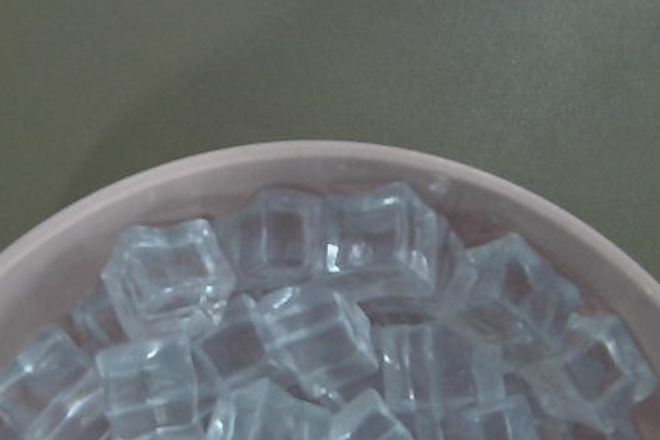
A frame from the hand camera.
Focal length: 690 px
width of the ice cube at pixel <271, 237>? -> It's about 1.0 in across.
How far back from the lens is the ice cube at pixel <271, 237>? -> 6.8 in.
